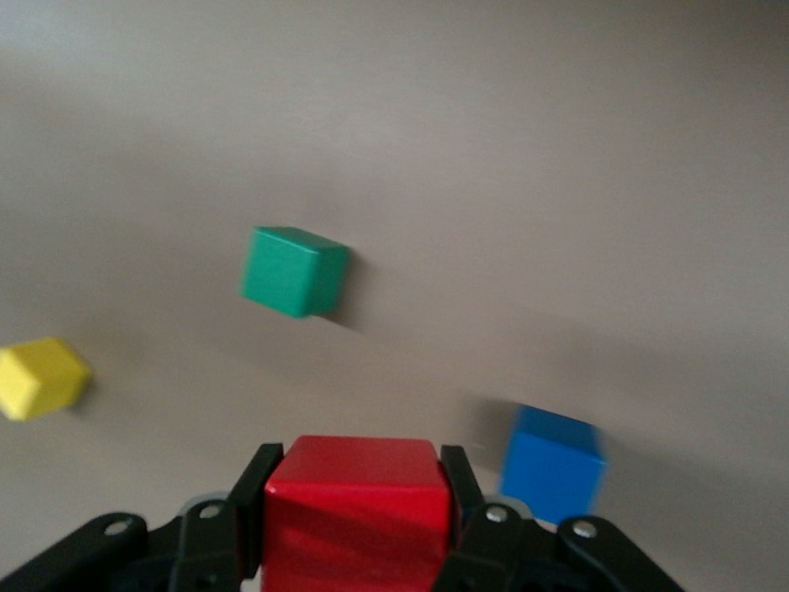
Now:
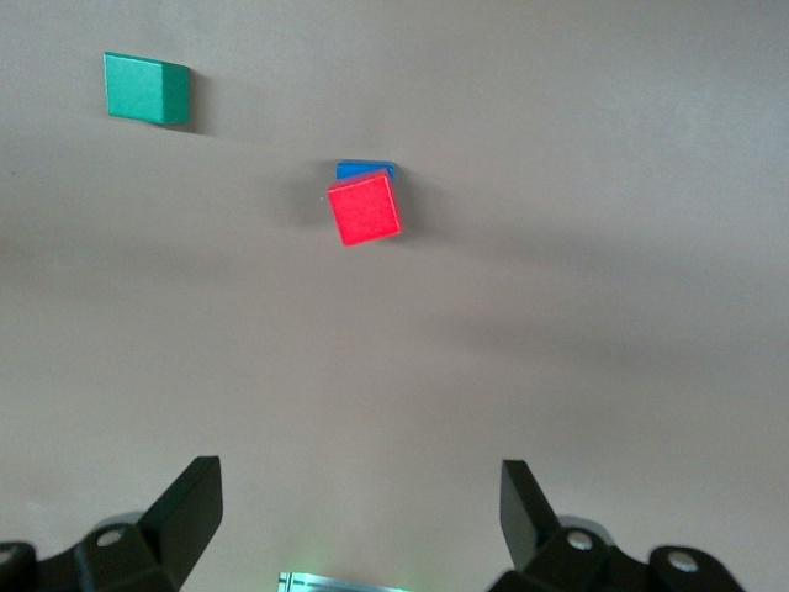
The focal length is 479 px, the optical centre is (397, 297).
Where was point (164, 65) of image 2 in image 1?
[321, 252]
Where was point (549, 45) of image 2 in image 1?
out of view
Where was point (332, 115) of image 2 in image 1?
[520, 343]
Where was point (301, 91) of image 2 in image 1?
[485, 305]
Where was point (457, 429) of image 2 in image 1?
out of view
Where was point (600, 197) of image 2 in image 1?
out of view
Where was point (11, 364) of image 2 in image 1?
[76, 512]
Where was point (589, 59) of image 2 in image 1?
out of view
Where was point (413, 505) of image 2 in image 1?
out of view
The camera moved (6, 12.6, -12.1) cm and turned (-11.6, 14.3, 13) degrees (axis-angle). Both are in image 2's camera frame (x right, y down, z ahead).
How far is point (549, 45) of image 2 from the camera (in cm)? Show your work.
Same point in image 1: out of view, so can't triangulate
Depth: about 42.3 cm
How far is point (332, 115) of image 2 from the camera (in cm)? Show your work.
Same point in image 1: (520, 343)
Lens distortion: small
Corrected for the turn = (520, 343) rotated by (11.6, -14.3, -13) degrees = (395, 231)
Parallax in y = 231 - 115 = 116 px
Pixels from centre = 231 - 297 = -66 px
Depth = (focal length * move down - pixels from centre * move ahead) / parallax = (479 * 12.6 - (-66) * (-12.1)) / 116 = (6035.4 - 798.6) / 116 = 5236.8 / 116 = 45.1 cm
